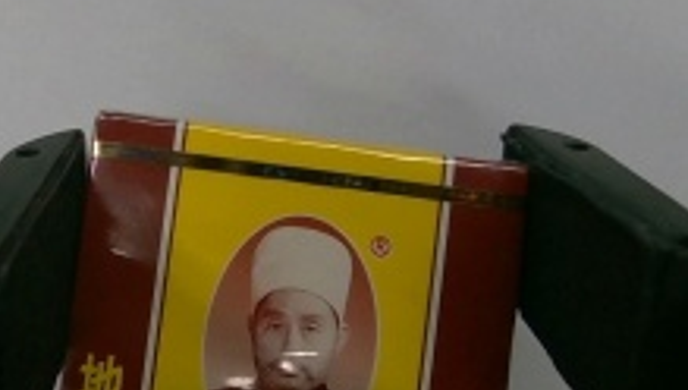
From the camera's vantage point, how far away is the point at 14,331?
6.3 cm

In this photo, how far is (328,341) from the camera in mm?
83

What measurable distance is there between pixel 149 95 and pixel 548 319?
9.0cm

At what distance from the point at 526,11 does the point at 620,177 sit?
0.260 feet

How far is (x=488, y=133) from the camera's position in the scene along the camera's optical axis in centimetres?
14.8

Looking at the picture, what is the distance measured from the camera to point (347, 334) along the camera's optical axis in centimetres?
8.3

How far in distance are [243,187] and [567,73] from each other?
0.095 metres

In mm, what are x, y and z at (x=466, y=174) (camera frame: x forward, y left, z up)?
(86, -14, 3)

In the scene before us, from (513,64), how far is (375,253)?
3.22 inches

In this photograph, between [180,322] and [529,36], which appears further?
[529,36]

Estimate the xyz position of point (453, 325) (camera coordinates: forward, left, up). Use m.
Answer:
(0.085, -0.012, -0.015)

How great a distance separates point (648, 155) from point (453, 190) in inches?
3.23

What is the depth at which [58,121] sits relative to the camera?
0.136 meters

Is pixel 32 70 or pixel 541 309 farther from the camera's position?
pixel 32 70

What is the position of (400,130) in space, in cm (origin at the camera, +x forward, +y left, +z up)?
(14.5, -1.1, 1.4)

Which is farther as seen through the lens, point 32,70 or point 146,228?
point 32,70

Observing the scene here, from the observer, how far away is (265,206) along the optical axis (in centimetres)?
8.2

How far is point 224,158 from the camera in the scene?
3.23 inches

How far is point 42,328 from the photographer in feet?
0.233

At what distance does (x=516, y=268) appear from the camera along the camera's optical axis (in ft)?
0.288
